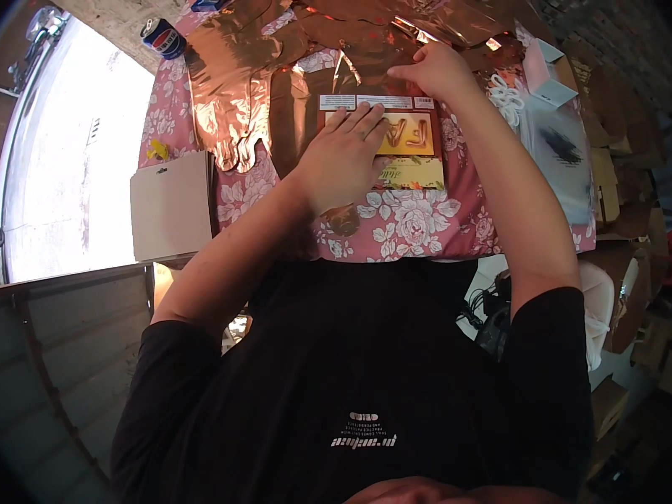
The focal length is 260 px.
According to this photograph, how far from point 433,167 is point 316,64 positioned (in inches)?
10.54

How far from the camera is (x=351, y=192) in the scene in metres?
0.327

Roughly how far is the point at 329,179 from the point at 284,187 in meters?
0.056

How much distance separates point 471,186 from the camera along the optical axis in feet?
1.208

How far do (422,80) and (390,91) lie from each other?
97 mm

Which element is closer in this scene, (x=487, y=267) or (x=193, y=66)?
(x=193, y=66)

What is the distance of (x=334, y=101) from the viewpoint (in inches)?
14.40

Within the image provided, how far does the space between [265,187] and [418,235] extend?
0.806 ft

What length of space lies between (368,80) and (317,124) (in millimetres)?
122

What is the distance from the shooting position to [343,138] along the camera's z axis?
0.324 metres

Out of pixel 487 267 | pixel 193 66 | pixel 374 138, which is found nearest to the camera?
pixel 374 138

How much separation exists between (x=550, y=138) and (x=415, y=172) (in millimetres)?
317

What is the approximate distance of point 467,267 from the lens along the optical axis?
0.619 meters

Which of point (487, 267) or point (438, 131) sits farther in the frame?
point (487, 267)

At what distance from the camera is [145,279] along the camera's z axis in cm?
117.5

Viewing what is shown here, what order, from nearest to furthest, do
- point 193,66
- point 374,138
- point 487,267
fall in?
point 374,138 < point 193,66 < point 487,267

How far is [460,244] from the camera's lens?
0.375 metres

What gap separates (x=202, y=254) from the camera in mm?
295

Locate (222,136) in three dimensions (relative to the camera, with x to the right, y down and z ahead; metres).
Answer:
(-0.192, -0.193, 0.373)

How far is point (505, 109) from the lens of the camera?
328 mm

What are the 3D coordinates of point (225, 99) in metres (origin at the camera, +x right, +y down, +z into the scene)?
(-0.197, -0.269, 0.369)

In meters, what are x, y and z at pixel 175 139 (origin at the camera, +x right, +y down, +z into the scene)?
(-0.303, -0.207, 0.381)

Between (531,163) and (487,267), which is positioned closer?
(531,163)
